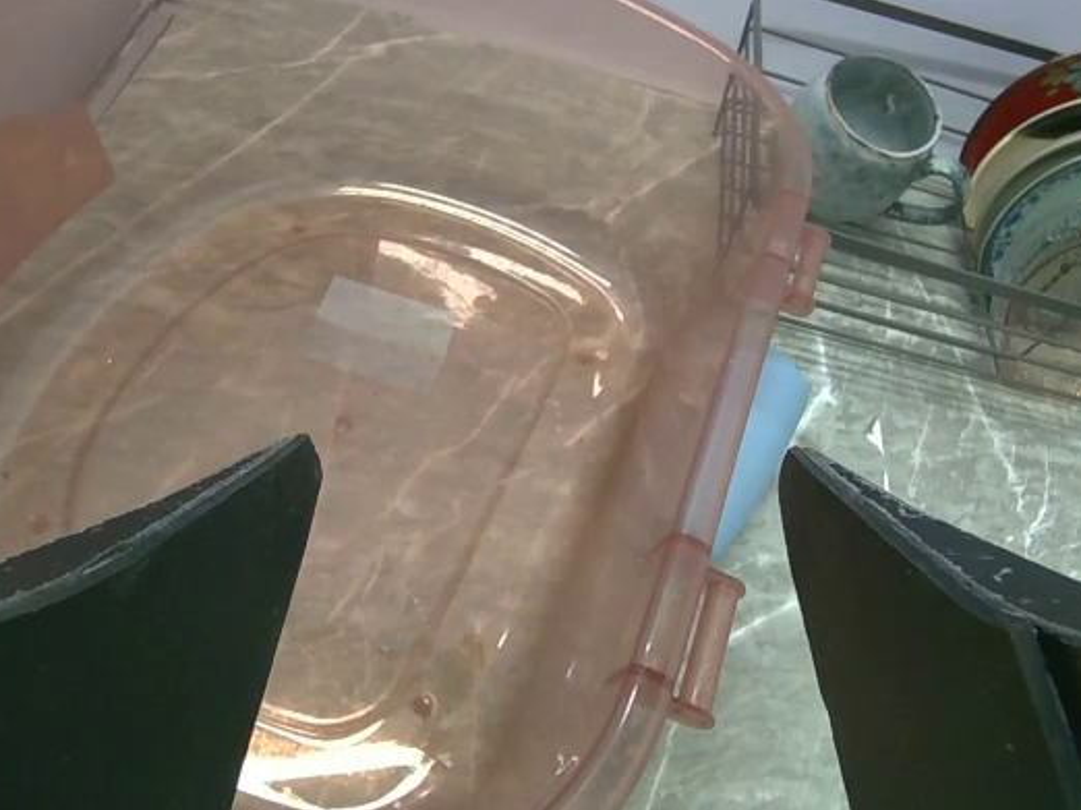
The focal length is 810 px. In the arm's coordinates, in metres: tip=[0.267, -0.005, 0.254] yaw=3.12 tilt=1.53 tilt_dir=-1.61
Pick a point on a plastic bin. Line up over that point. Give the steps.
Plastic bin: at (361, 177)
Spot straight below the gripper: (414, 748)
Offset right in the image ≈ -0.078 m
Offset up in the image ≈ 0.327 m
Image right, in the arm's axes = (cos(yaw), sin(yaw)) = (cos(3.12), sin(3.12)) = (-1.000, 0.022)
Image up, in the arm's axes = (-sin(yaw), cos(yaw)) = (-0.022, -1.000)
Move = offset right · image right + offset up · image up = -0.078 · (-1.000, 0.022) + 0.327 · (-0.022, -1.000) = (0.071, -0.329) m
Target = tip + move = (0.267, -0.005) + (0.071, -0.329) = (0.338, -0.334) m
Length of the move = √(0.071² + (-0.329)²) = 0.337 m
Lined up before moving (within 0.02 m)? 0.337 ≥ 0.02, so no
